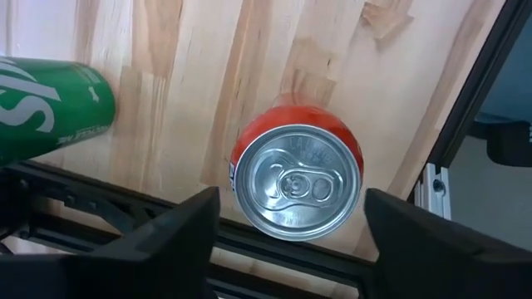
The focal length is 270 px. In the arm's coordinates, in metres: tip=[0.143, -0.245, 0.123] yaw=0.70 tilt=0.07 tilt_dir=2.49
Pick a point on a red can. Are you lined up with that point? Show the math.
Red can: pixel (297, 179)
Where the gripper would land: (291, 190)
Gap right in the image ≈ 0.002 m
Gap up in the image ≈ 0.004 m
Image right, in the arm's axes = (cos(yaw), sin(yaw)) = (cos(0.70), sin(0.70)) = (0.765, 0.644)
Image up, in the arm's axes = (-sin(yaw), cos(yaw)) = (-0.644, 0.765)
Move = gap right * image right + gap up * image up = 0.002 * (0.765, 0.644) + 0.004 * (-0.644, 0.765) = (-0.001, 0.004) m
Target = tip + move = (0.143, -0.245) + (-0.001, 0.004) = (0.142, -0.241) m
Distance to move = sqrt((-0.001)^2 + 0.004^2) = 0.004 m
Lined up (within 0.02 m)? 0.004 < 0.02, so yes
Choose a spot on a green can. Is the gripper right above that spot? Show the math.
Green can: pixel (51, 108)
Where the gripper would land: (291, 190)
Gap right in the image ≈ -0.147 m
Gap up in the image ≈ 0.030 m
Image right, in the arm's axes = (cos(yaw), sin(yaw)) = (cos(0.70), sin(0.70)) = (0.765, 0.644)
Image up, in the arm's axes = (-sin(yaw), cos(yaw)) = (-0.644, 0.765)
Move = gap right * image right + gap up * image up = -0.147 * (0.765, 0.644) + 0.030 * (-0.644, 0.765) = (-0.132, -0.072) m
Target = tip + move = (0.143, -0.245) + (-0.132, -0.072) = (0.011, -0.317) m
Distance to move = sqrt((-0.132)^2 + (-0.072)^2) = 0.150 m
Lined up (within 0.02 m)? 0.150 >= 0.02, so no
